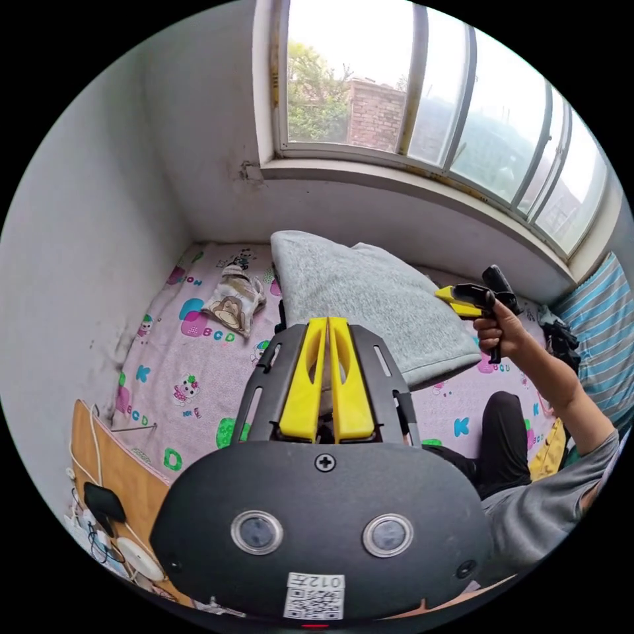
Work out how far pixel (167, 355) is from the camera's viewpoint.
Roughly 74.1 centimeters

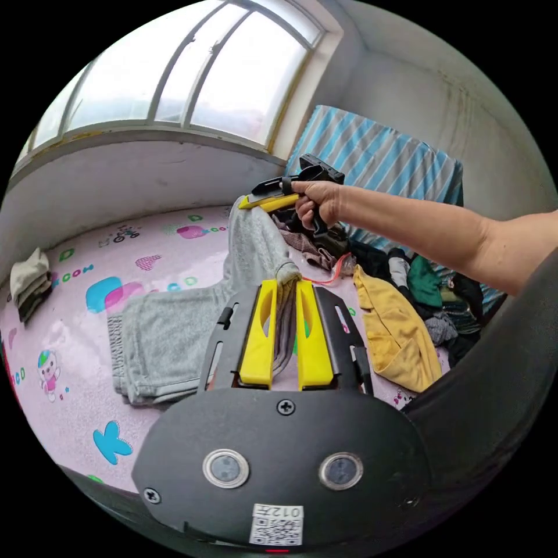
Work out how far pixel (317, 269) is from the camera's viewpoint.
Roughly 92.4 centimeters

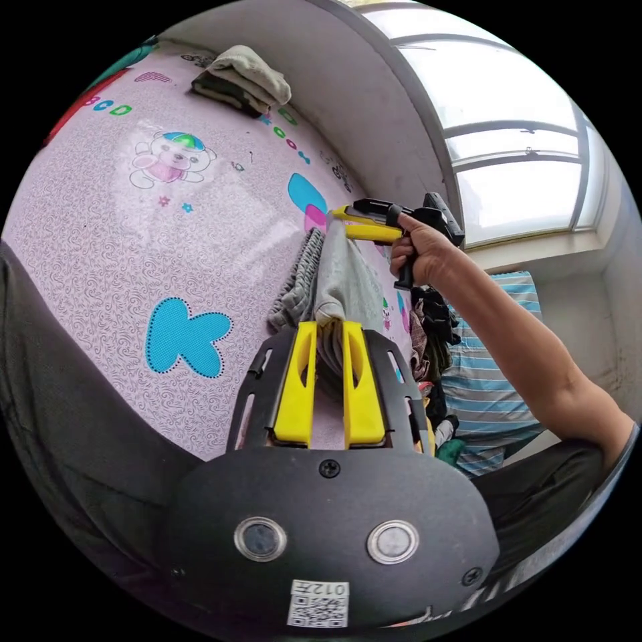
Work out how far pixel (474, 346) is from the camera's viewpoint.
Roughly 124.7 centimeters

